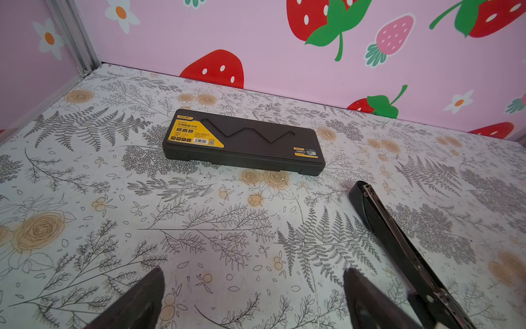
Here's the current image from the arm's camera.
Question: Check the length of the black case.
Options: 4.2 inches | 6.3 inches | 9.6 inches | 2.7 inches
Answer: 9.6 inches

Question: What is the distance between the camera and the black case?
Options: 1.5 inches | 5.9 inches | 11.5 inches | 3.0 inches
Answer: 11.5 inches

